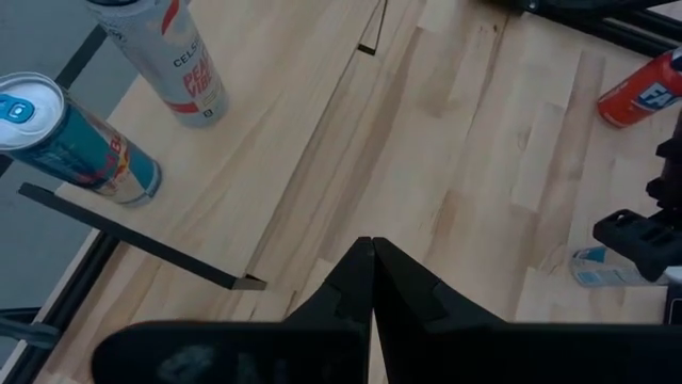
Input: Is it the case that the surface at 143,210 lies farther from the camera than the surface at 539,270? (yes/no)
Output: no
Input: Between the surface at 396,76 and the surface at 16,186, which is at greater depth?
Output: surface at 16,186
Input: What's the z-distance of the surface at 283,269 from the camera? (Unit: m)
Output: 0.459
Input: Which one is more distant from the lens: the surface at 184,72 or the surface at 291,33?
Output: surface at 291,33
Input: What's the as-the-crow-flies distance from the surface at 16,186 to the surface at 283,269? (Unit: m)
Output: 1.431
